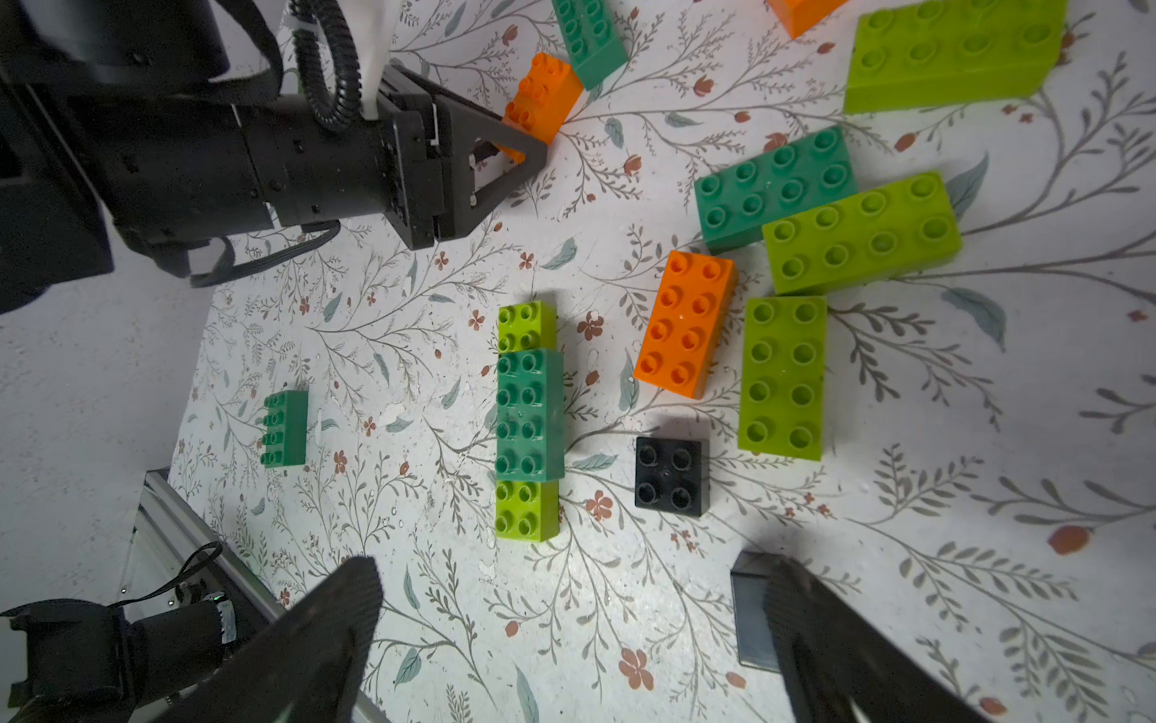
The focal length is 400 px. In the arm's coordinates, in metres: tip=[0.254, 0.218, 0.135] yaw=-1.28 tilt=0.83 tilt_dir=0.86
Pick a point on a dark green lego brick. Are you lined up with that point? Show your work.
Dark green lego brick: pixel (801, 176)
Going straight down, the gripper lands at: (693, 519)
Error right in the picture ~ 0.056 m
Error up in the picture ~ 0.140 m
Picture right, in the arm's axes = (cos(yaw), sin(yaw)) = (cos(-1.28), sin(-1.28)) = (0.287, -0.958)
Picture up, in the arm's axes = (-sin(yaw), cos(yaw)) = (0.958, 0.287)
Move = error right * picture right + error up * picture up = 0.056 * (0.287, -0.958) + 0.140 * (0.958, 0.287) = (0.150, -0.013) m
New position = tip + move = (0.254, 0.218) + (0.150, -0.013) = (0.404, 0.205) m
Distance to move = sqrt(0.150**2 + (-0.013)**2) = 0.151 m
Lined up (within 0.02 m)? 0.151 >= 0.02, so no
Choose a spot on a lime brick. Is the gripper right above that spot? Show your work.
Lime brick: pixel (780, 405)
Going straight down, the gripper lands at: (693, 519)
Error right in the picture ~ 0.040 m
Error up in the picture ~ 0.046 m
Picture right, in the arm's axes = (cos(yaw), sin(yaw)) = (cos(-1.28), sin(-1.28)) = (0.287, -0.958)
Picture up, in the arm's axes = (-sin(yaw), cos(yaw)) = (0.958, 0.287)
Move = error right * picture right + error up * picture up = 0.040 * (0.287, -0.958) + 0.046 * (0.958, 0.287) = (0.056, -0.025) m
New position = tip + move = (0.254, 0.218) + (0.056, -0.025) = (0.310, 0.193) m
Distance to move = sqrt(0.056**2 + (-0.025)**2) = 0.061 m
Lined up (within 0.02 m)? 0.061 >= 0.02, so no
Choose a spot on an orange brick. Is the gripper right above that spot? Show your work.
Orange brick: pixel (696, 287)
Going straight down, the gripper lands at: (693, 519)
Error right in the picture ~ 0.008 m
Error up in the picture ~ 0.101 m
Picture right, in the arm's axes = (cos(yaw), sin(yaw)) = (cos(-1.28), sin(-1.28)) = (0.287, -0.958)
Picture up, in the arm's axes = (-sin(yaw), cos(yaw)) = (0.958, 0.287)
Move = error right * picture right + error up * picture up = 0.008 * (0.287, -0.958) + 0.101 * (0.958, 0.287) = (0.099, 0.021) m
New position = tip + move = (0.254, 0.218) + (0.099, 0.021) = (0.353, 0.239) m
Distance to move = sqrt(0.099**2 + 0.021**2) = 0.101 m
Lined up (within 0.02 m)? 0.101 >= 0.02, so no
